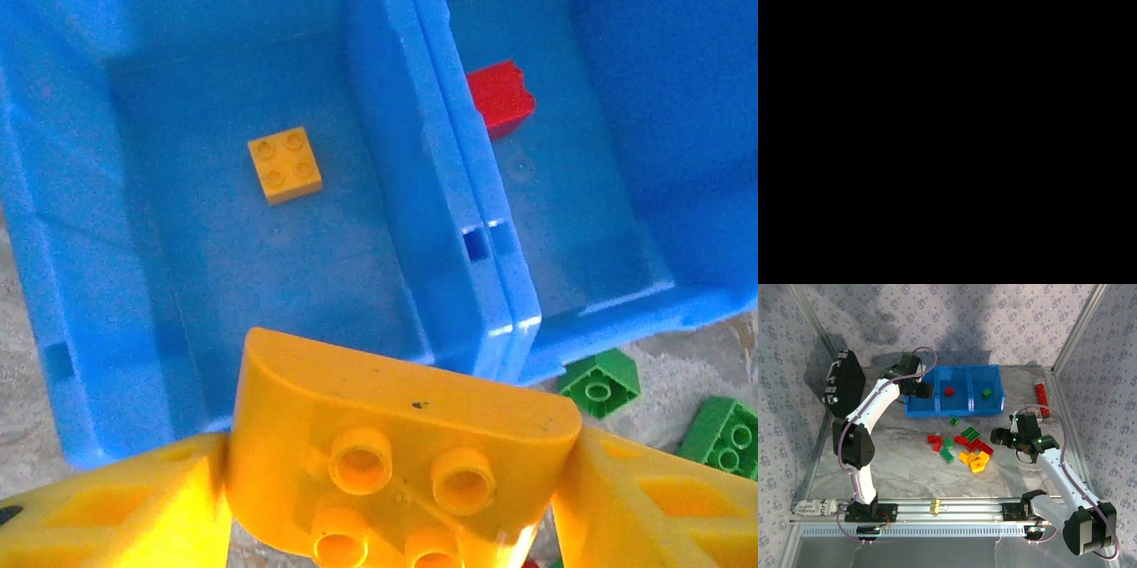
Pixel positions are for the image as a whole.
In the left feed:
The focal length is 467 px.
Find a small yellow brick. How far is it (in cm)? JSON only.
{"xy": [285, 164], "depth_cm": 25.0}
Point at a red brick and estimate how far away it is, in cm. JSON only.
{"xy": [500, 97], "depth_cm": 25.2}
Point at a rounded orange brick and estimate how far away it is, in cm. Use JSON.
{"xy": [403, 438], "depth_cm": 7.5}
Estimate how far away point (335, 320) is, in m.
0.264
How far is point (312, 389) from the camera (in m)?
0.075
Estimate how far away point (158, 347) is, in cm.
21.1
